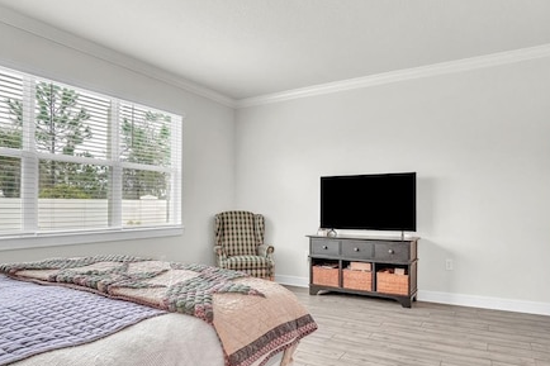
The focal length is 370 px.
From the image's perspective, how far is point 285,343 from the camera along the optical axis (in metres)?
1.81

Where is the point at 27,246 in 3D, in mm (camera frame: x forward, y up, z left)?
(3257, -560, 2164)

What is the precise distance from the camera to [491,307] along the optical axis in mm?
3948

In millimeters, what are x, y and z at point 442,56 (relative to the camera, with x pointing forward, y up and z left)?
(4127, 1357, -1814)

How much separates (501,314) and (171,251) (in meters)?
3.74

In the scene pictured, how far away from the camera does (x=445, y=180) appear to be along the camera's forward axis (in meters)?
4.31

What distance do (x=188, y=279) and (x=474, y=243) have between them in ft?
11.2

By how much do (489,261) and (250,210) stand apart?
3.19 metres

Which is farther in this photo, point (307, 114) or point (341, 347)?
point (307, 114)

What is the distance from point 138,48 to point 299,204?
2751 millimetres

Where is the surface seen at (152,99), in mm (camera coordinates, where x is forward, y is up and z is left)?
(4536, 982, 1453)

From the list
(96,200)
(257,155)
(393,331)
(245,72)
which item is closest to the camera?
(393,331)

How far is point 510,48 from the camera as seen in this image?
3928 millimetres

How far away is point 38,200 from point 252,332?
2.76 meters

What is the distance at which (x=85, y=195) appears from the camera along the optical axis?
3.81 metres

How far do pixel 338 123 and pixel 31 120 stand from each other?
344cm

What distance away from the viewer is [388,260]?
421cm

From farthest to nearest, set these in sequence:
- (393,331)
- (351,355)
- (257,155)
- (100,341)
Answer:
(257,155) > (393,331) > (351,355) > (100,341)

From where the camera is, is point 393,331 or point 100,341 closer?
point 100,341

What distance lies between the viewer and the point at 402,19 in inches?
131

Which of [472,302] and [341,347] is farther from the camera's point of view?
[472,302]

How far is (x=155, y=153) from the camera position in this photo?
15.1ft

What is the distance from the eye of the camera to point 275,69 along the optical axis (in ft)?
14.8
